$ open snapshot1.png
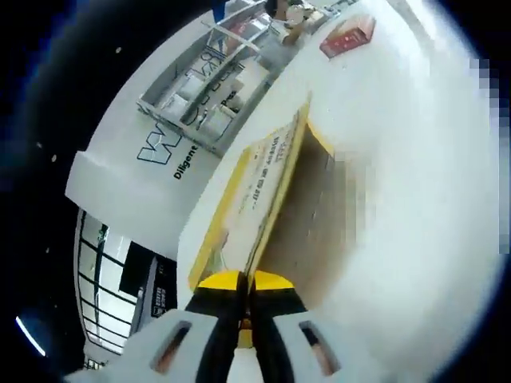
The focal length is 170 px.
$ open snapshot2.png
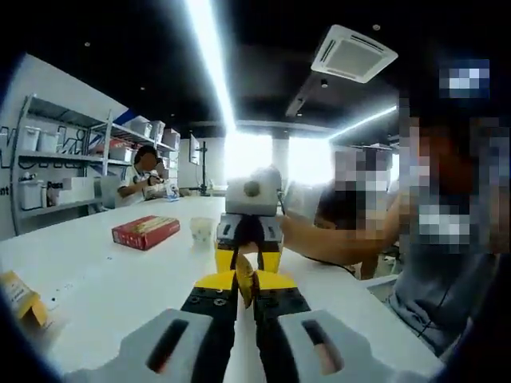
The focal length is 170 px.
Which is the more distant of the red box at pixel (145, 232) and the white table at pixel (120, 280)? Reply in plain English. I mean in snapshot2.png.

The more distant is the red box.

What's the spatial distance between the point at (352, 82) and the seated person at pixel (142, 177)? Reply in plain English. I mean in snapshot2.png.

Somewhere around 338.1 cm.

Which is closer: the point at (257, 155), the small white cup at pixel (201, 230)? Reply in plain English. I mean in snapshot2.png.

Pretty sure it's the small white cup at pixel (201, 230).

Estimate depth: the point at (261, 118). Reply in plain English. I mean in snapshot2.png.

Roughly 453.3 cm from the viewpoint.

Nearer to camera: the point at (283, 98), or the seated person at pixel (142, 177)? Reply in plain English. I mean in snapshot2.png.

The seated person at pixel (142, 177), it seems.

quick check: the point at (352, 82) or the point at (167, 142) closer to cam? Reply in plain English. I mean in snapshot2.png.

The point at (352, 82), by the look of it.

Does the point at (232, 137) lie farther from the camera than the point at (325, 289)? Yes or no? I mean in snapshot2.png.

Yes.

